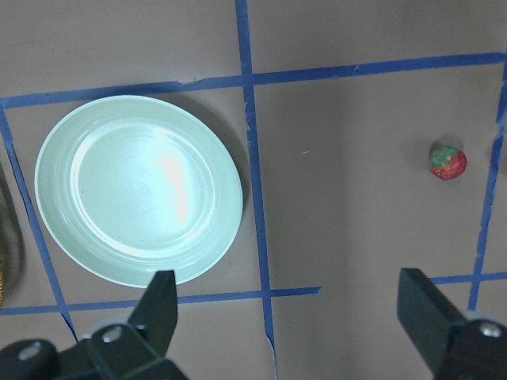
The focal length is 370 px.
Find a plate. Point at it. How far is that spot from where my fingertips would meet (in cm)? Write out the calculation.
Where the fingertips would meet: pixel (286, 279), depth ≈ 15.9 cm
Plate: pixel (139, 195), depth ≈ 37.3 cm
Ahead = object depth - fingertip depth = 37.3 - 15.9 = 21.4 cm
Right of the fingertips ≈ -13.2 cm
Down from the fingertips ≈ -3.2 cm
Total distance = sqrt(ahead^2 + right^2 + down^2) = sqrt(21.4^2 + (-13.2)^2 + (-3.2)^2) = 25.3 cm
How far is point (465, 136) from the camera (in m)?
0.358
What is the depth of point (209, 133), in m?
0.330
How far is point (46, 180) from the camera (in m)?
0.354
